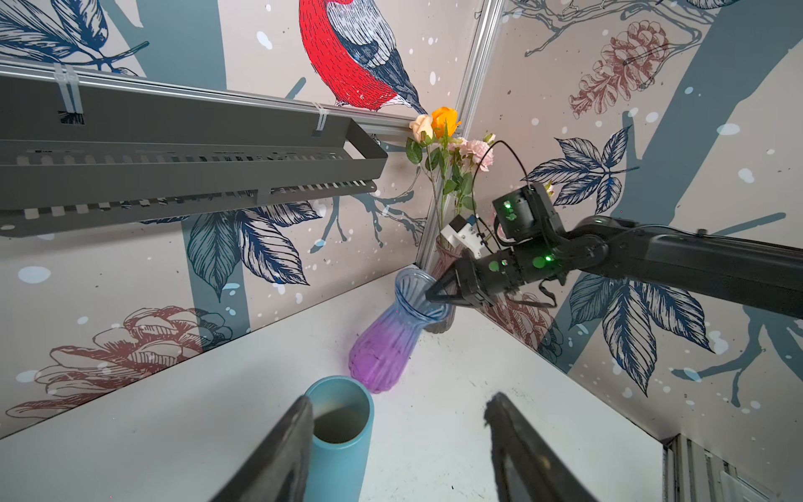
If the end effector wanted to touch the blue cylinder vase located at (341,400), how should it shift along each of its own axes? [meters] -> Move the gripper 0.060 meters to the left, 0.187 meters down and 0.140 meters forward.
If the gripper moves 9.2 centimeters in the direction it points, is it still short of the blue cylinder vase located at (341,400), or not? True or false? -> true
